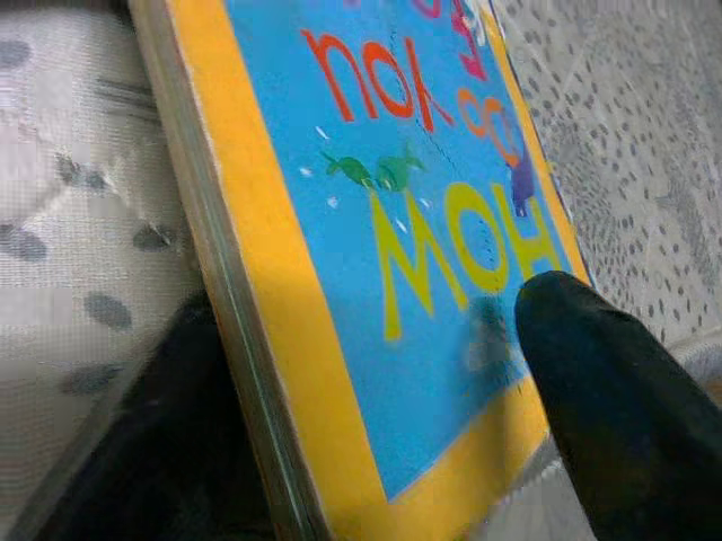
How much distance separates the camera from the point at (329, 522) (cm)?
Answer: 6.5 cm.
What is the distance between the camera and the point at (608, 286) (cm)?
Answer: 18.2 cm.
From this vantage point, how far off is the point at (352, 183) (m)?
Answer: 0.090 m.
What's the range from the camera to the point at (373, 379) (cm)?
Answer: 7.8 cm.
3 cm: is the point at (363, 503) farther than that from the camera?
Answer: Yes.
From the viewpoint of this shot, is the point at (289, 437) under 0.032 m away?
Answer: No.
